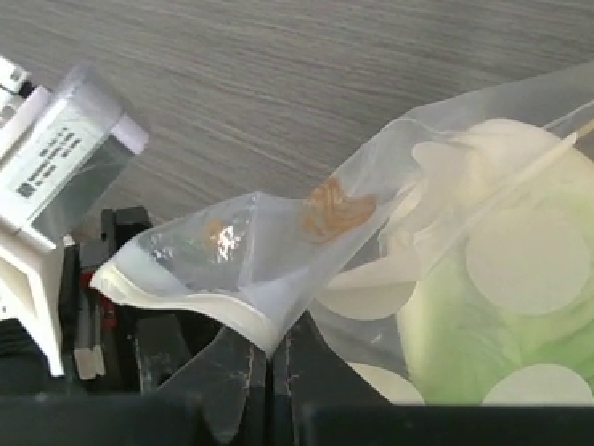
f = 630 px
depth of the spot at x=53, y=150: 14.5 centimeters
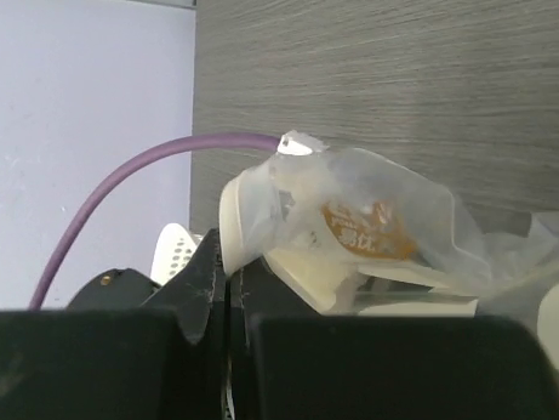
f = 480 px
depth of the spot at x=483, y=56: 27.5 centimeters
